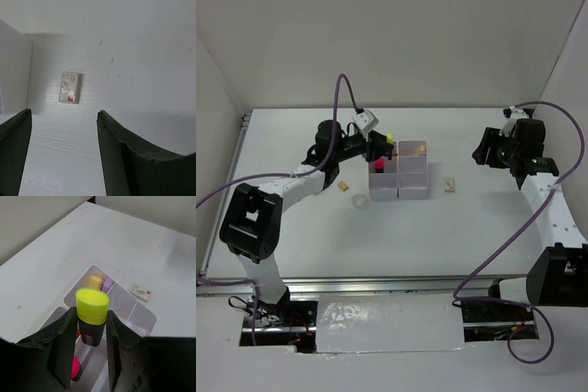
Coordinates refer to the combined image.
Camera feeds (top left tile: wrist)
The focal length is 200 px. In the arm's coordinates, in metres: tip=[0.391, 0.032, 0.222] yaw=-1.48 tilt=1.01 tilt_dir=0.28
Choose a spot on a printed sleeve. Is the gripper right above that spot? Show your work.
Printed sleeve: pixel (70, 87)
Spot straight below the gripper: (103, 112)
Offset right in the image ≈ -0.053 m
Offset up in the image ≈ 0.041 m
Image right, in the arm's axes = (cos(yaw), sin(yaw)) = (cos(-1.48), sin(-1.48)) = (0.091, -0.996)
Image up, in the arm's axes = (-sin(yaw), cos(yaw)) = (0.996, 0.091)
Move = offset right × image right + offset up × image up = -0.053 × (0.091, -0.996) + 0.041 × (0.996, 0.091) = (0.036, 0.057) m
New position = tip + move = (0.391, 0.032) + (0.036, 0.057) = (0.427, 0.089) m
Length of the move = √(0.036² + 0.057²) = 0.067 m
Lined up (within 0.02 m)? 0.067 ≥ 0.02, so no
